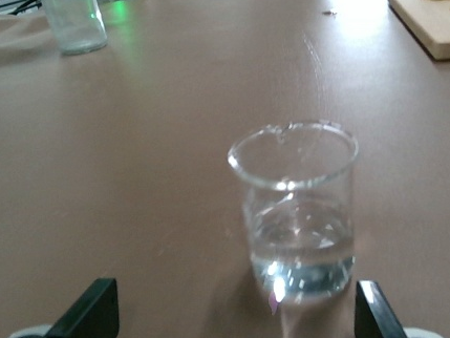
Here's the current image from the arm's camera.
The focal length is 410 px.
If the gripper moves 6.8 inches in the direction it points, is it still short of the cup near x=293, y=168, or not? Yes or no? Answer: No
Where does the cup near x=293, y=168 sit laterally compared with the fingertips (inches)? Leave out the unit. Use signs: + is left. Answer: -1.1
